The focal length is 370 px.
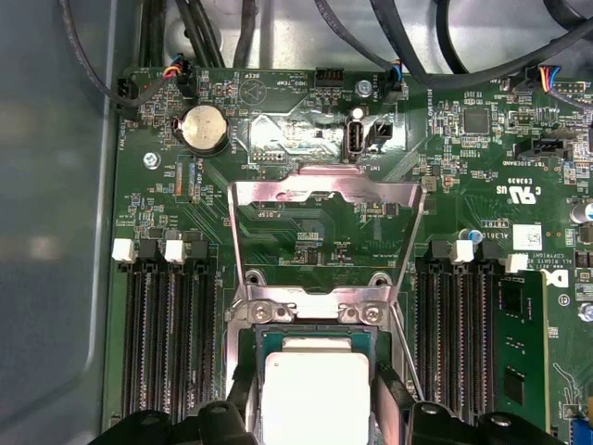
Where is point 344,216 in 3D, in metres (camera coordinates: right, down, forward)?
(0.022, -0.004, 0.163)

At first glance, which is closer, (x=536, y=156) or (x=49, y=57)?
(x=49, y=57)

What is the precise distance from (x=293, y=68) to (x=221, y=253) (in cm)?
9.8

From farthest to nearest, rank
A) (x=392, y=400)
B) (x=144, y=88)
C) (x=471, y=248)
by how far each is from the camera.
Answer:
(x=144, y=88) → (x=471, y=248) → (x=392, y=400)

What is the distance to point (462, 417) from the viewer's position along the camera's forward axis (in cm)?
15.3

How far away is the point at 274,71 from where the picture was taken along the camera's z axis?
0.550ft

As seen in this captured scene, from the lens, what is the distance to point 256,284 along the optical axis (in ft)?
0.51

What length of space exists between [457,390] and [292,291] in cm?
8.2

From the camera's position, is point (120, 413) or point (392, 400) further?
point (120, 413)

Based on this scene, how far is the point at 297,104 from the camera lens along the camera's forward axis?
0.547ft

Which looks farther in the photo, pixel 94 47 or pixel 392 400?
pixel 94 47

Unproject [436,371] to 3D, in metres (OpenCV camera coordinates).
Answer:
(0.061, 0.062, 0.156)

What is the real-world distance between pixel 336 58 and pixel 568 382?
18.2 centimetres

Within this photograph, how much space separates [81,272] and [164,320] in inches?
1.50

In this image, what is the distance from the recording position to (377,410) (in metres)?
0.14

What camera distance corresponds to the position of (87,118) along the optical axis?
0.14 m

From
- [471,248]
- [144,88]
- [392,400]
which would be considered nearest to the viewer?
[392,400]

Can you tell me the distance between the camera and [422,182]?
164 mm

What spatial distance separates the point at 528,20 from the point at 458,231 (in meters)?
0.12

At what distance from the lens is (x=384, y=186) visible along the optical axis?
0.533 ft

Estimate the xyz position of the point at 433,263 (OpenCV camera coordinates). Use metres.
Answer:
(0.056, 0.015, 0.147)

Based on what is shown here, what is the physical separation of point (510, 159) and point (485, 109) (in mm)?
25

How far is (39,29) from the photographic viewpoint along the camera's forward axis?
117 mm
